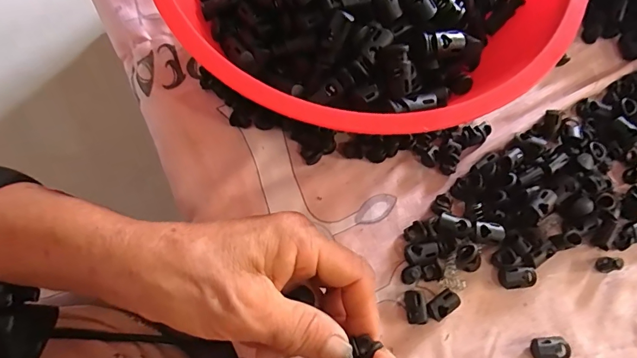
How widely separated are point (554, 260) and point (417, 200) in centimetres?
9.7

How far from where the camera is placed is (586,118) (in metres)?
0.30

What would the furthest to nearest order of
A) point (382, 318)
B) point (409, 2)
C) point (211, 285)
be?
point (382, 318)
point (409, 2)
point (211, 285)

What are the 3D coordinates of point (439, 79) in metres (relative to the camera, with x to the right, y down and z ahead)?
(0.071, -0.058, 0.243)

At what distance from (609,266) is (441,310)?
115 mm

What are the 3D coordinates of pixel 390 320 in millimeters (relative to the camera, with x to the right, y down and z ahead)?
(45, 87, 257)

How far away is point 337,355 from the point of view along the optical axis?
0.650ft

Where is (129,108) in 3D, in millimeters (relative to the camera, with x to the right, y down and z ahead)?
(-382, -143, 841)

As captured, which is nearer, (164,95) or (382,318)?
(382,318)

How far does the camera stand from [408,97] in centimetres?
22.4

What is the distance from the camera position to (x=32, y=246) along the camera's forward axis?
19.5 centimetres

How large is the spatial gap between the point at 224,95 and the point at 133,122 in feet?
2.16

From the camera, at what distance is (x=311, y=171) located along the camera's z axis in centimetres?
28.2

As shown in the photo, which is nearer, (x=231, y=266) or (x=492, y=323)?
(x=231, y=266)

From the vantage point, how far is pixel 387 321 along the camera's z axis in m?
0.26

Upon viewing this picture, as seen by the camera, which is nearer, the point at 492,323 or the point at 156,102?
the point at 492,323

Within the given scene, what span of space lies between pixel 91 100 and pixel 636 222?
868 mm

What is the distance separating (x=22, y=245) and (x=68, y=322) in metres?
0.13

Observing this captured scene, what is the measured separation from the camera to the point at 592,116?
300mm

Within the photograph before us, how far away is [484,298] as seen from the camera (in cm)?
26.4

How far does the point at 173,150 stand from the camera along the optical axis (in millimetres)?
283

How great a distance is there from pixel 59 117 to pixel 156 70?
662mm

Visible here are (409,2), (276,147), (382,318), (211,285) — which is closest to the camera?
(211,285)
